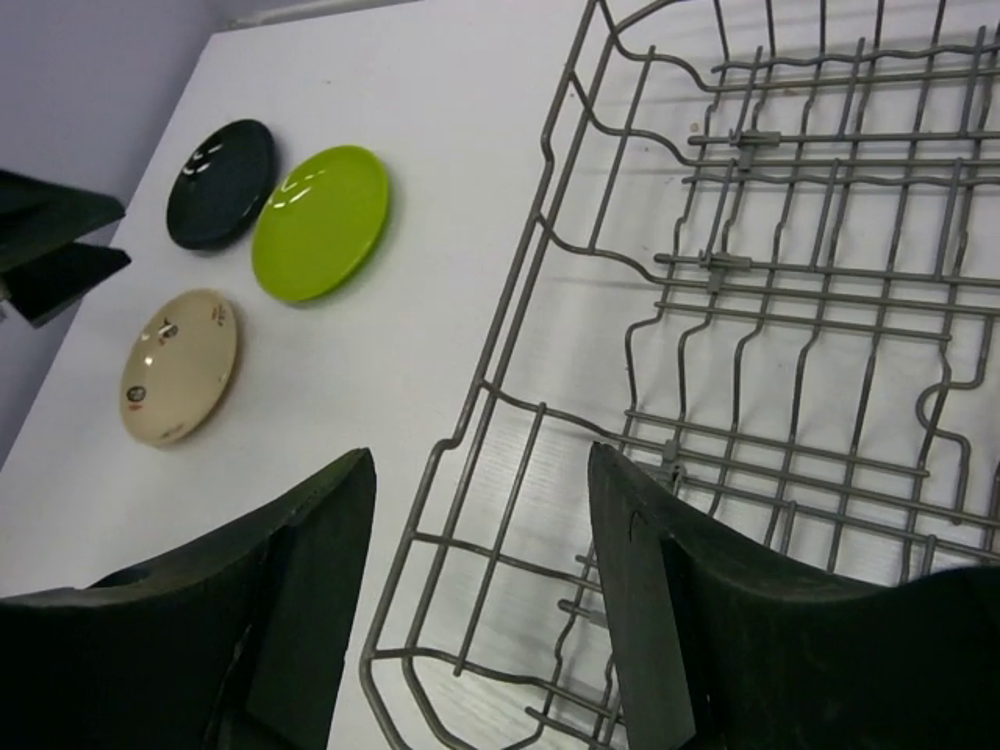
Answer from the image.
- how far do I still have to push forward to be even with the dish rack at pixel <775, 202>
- Approx. 232 mm.
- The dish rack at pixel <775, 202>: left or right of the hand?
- Right.
